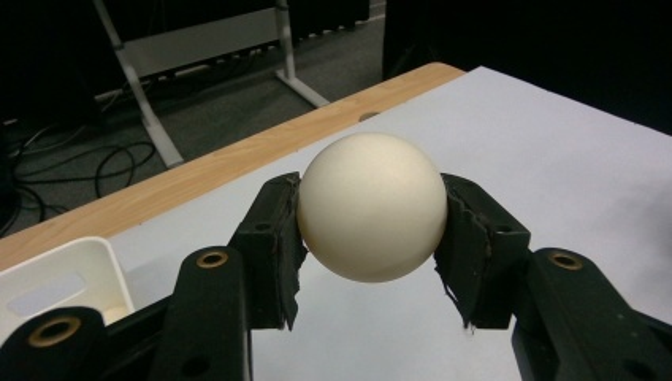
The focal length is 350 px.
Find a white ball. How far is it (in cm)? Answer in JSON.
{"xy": [371, 211], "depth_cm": 8.3}
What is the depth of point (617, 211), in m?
0.362
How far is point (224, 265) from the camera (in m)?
0.069
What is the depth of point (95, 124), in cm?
141.0
